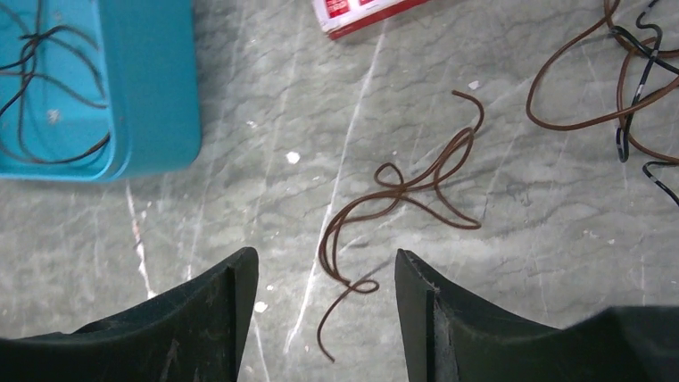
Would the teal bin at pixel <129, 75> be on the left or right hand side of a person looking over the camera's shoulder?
left
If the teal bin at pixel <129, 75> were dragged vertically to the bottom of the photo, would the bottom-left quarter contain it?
yes
